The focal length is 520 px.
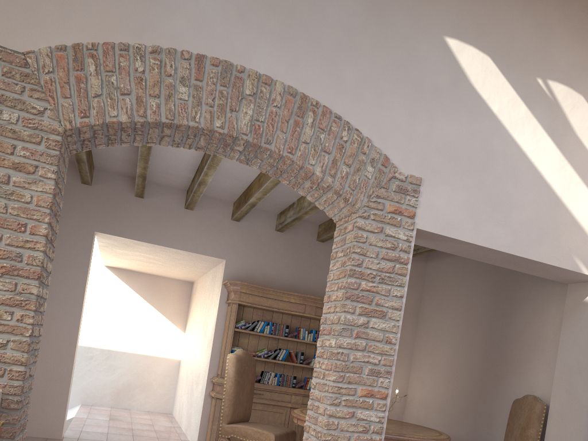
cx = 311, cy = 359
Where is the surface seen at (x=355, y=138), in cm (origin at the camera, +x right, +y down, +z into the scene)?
(28, -143, 337)

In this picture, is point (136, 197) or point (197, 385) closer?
point (136, 197)

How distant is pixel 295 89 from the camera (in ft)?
10.6

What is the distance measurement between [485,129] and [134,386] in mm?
6686

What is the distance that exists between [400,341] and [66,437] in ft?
13.7

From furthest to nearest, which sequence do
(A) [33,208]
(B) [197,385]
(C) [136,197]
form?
1. (B) [197,385]
2. (C) [136,197]
3. (A) [33,208]

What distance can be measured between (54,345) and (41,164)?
122 inches

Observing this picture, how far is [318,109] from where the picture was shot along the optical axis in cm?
329

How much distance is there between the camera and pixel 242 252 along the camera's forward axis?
6097 mm

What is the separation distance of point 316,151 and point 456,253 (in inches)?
57.2

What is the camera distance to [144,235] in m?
5.72

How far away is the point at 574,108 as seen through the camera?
13.1 ft

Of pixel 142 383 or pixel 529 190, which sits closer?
pixel 529 190

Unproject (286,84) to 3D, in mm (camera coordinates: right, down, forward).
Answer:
(-157, -1698, 3215)

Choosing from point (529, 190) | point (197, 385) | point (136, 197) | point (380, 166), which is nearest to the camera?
point (380, 166)

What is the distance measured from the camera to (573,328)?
4.43m

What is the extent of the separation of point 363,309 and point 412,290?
3.64 metres

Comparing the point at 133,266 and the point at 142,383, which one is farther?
the point at 142,383

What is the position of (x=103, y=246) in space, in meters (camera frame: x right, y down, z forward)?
(-2.57, -1.40, 6.44)

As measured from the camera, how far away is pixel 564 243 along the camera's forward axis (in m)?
4.03

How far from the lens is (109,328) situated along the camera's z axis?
836cm

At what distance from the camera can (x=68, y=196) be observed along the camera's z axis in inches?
214

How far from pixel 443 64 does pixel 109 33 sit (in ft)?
7.07
